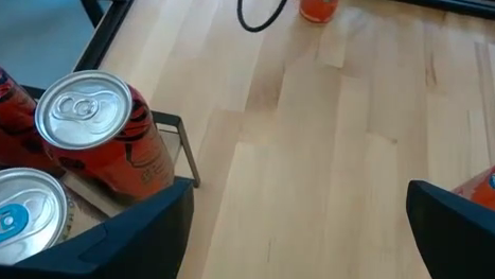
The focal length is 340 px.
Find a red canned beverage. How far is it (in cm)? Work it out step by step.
Pixel: (98, 131)
Edge pixels: (56, 159), (150, 117)
Size in pixels = √((150 - 56)² + (159 - 117)²) = 103 px
Real size ≈ 5.8 cm
Distance from the camera = focal length · real size / size in pixels = 340 · 5.8 / 103 = 19.1 cm
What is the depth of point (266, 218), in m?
0.45
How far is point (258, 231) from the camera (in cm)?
43.9
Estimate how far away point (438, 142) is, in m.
0.52
